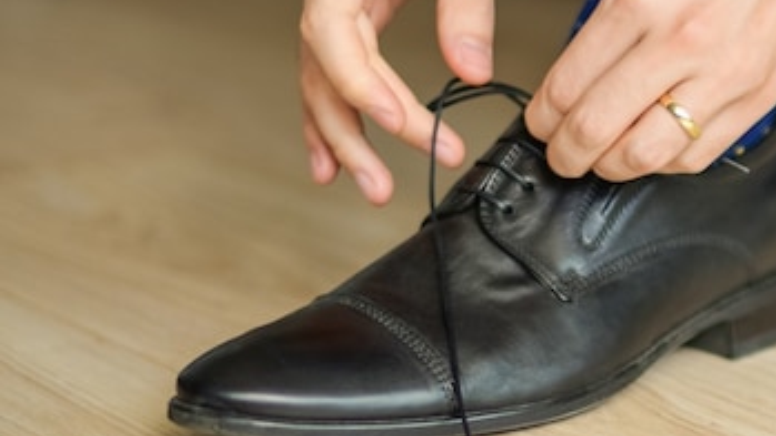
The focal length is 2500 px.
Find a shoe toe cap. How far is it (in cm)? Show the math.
Pixel: (319, 372)
Opposite edges: (178, 377), (443, 368)
Apparent span = √((443 - 178)² + (377 - 368)²) = 265 px
Actual span ≈ 10.0 cm
Distance = focal length · actual span / apparent span = 2500 · 10.0 / 265 = 94.3 cm
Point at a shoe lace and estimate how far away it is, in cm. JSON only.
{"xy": [439, 243], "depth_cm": 98.2}
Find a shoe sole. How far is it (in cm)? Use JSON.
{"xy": [705, 330], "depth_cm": 105.1}
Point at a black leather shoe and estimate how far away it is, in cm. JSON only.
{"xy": [530, 301], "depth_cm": 97.6}
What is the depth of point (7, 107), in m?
1.430
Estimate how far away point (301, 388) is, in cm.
93.4
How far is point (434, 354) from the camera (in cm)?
95.4
